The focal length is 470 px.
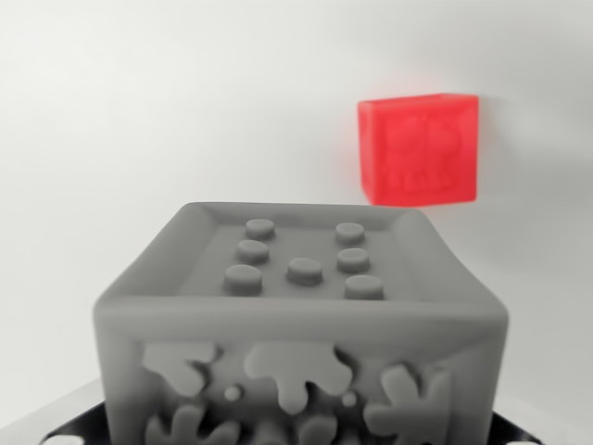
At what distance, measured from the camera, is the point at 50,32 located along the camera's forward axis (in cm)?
27.6

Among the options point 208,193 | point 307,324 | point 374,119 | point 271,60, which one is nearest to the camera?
point 307,324

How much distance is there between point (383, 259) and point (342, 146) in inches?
8.35

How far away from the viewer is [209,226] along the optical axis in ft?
0.328

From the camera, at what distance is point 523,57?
27.8 centimetres

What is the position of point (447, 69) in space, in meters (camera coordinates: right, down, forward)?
(0.086, -0.092, 0.281)

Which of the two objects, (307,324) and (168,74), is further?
(168,74)

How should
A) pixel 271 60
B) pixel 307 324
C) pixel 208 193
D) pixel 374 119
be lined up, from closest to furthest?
pixel 307 324
pixel 374 119
pixel 271 60
pixel 208 193

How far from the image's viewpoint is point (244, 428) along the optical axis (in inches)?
2.95

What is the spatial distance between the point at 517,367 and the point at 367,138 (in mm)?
207

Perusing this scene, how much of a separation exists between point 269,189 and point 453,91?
0.128 m

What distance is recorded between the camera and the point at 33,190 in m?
0.303

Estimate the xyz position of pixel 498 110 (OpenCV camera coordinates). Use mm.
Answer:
(119, -69, 287)

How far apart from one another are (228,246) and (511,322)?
291 millimetres

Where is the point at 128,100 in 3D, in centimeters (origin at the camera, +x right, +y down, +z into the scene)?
(-10.6, -7.5, 28.7)

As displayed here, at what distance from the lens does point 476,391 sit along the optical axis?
0.073 m

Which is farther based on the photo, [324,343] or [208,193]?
[208,193]

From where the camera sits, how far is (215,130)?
291 mm

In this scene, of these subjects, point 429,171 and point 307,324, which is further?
point 429,171

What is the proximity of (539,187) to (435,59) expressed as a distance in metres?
0.106

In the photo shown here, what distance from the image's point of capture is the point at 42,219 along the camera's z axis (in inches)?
12.13

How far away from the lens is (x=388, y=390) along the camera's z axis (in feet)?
0.234

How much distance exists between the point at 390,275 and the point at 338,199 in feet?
0.729
